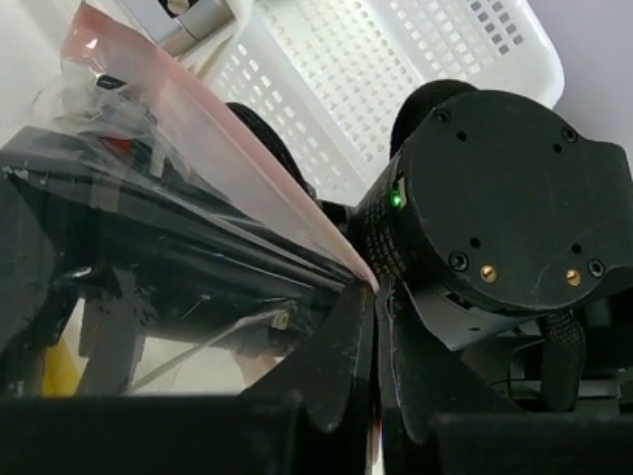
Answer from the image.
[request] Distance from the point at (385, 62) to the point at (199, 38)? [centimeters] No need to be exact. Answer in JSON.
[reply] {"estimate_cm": 37}
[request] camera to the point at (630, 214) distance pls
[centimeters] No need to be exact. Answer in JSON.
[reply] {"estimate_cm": 14}
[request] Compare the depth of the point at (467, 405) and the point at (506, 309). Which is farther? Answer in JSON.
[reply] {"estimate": "point at (506, 309)"}
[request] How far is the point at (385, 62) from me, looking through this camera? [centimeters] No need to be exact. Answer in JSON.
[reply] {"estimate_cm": 50}
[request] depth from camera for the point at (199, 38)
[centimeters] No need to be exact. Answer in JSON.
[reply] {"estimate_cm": 16}
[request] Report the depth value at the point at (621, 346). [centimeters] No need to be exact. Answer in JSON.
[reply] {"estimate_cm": 19}
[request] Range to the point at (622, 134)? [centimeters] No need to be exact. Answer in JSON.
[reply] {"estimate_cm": 64}
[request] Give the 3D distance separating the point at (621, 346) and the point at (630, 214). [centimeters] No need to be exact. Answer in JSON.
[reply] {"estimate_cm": 7}
